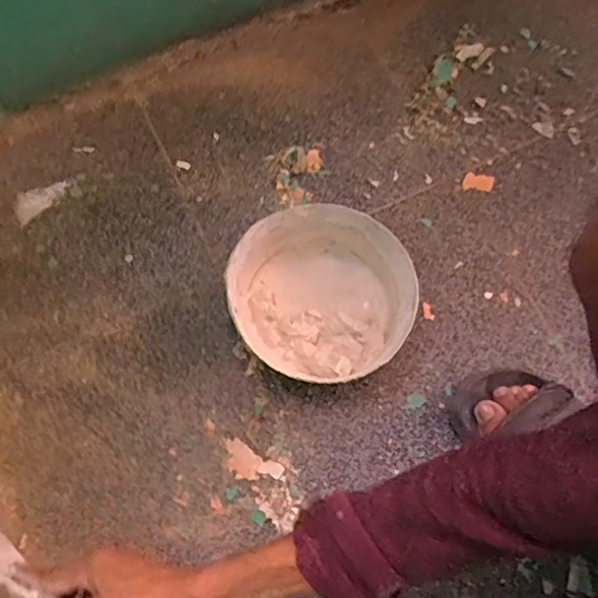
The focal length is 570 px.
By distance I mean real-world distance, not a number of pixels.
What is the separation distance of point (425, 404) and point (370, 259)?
0.172 m

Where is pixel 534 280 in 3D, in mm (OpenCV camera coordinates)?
(273, -20, 665)

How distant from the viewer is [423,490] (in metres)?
0.360

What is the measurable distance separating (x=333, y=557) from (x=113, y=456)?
0.968 feet

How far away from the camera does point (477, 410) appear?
0.582m

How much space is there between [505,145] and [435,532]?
1.726 ft

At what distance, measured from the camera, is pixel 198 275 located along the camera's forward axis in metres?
0.648

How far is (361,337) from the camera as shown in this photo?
1.982 ft

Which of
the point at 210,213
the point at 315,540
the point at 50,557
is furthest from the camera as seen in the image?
the point at 210,213

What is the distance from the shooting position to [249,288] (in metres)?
0.633

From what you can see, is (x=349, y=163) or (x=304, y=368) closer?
(x=304, y=368)

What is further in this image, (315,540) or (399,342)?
(399,342)

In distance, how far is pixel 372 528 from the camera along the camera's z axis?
37.1 cm

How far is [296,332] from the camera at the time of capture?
0.609m

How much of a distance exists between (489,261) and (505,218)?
0.061m

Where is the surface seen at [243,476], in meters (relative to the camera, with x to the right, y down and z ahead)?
(-0.057, 0.183, 0.575)

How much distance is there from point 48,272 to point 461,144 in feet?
1.694

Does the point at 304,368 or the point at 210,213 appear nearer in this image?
the point at 304,368

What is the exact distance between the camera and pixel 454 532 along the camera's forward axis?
1.167 ft

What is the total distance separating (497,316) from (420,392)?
128mm

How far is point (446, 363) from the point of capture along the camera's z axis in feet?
2.059

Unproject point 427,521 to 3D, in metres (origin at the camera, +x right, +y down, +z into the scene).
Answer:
(0.084, 0.144, 0.360)

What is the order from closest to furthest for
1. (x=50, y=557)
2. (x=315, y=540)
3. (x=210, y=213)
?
(x=315, y=540)
(x=50, y=557)
(x=210, y=213)
